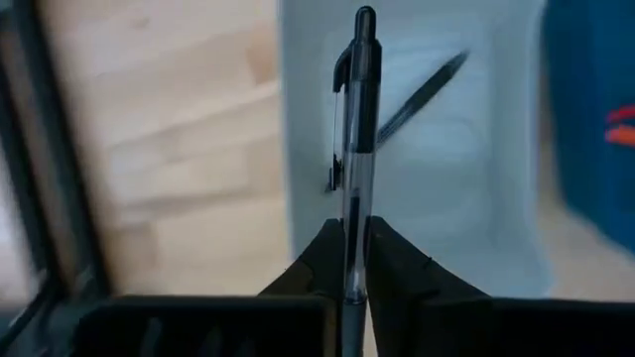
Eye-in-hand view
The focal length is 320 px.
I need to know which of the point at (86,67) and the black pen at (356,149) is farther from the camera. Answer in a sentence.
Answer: My answer is the point at (86,67).
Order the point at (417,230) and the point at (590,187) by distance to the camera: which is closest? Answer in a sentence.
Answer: I'd say the point at (590,187).
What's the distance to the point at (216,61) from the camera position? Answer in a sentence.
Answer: It's roughly 0.273 m from the lens.
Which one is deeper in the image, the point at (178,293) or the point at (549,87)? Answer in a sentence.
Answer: The point at (178,293) sits farther back.
